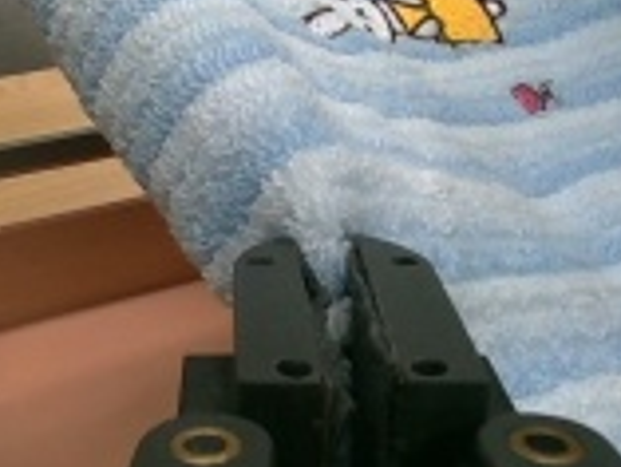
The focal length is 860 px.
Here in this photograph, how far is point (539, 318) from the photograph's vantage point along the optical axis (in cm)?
14.9

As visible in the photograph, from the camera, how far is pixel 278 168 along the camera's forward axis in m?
0.119

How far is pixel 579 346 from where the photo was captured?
152 mm

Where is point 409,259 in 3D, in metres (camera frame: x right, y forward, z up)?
(0.012, 0.104, -0.003)

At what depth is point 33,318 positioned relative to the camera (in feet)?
1.192

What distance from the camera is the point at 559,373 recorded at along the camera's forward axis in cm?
14.5

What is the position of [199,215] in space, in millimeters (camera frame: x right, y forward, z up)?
(-16, 125, 3)

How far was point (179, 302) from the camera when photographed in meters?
0.384

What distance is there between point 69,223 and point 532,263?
237mm

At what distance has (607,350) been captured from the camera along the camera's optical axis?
0.512ft

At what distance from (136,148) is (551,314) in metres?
0.076

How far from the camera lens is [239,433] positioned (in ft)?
0.231

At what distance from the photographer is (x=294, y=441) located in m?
0.078

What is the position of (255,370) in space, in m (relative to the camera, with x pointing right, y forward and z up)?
(-0.005, 0.079, -0.013)
